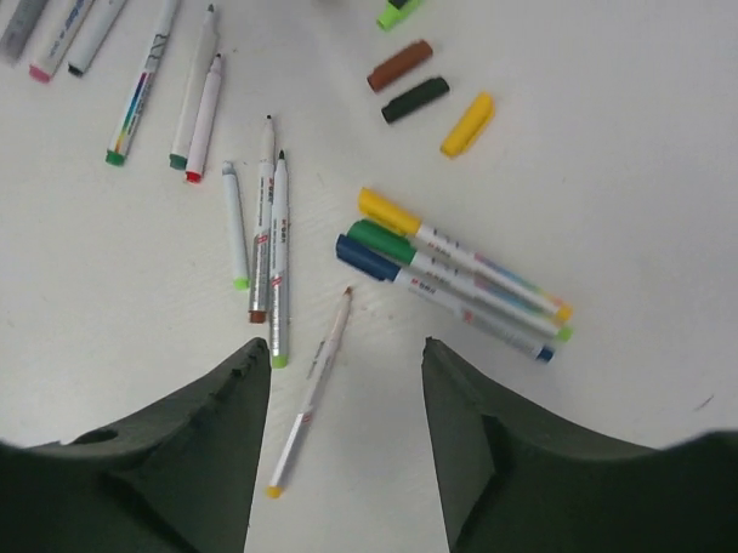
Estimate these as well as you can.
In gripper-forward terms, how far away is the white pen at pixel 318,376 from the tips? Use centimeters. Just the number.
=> 6.2
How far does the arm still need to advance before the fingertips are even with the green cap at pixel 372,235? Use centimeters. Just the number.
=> 12.4
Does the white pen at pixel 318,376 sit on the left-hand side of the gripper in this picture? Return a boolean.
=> true
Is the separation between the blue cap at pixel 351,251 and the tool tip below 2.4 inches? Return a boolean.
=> false
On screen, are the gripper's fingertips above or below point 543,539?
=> above
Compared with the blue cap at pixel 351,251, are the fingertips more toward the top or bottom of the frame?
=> bottom
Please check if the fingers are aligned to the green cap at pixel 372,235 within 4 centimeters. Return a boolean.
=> false
